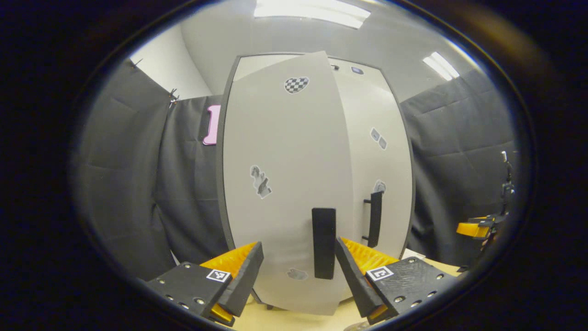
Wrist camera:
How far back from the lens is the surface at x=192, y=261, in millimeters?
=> That's 582 mm.
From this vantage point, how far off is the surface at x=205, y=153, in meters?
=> Approximately 0.781 m.
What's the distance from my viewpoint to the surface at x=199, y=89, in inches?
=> Somewhere near 73.2 in.
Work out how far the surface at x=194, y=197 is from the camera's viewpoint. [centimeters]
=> The surface at x=194, y=197 sits about 69.2 cm away.
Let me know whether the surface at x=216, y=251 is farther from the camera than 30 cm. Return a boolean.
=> True
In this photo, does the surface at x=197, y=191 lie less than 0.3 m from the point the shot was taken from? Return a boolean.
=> False
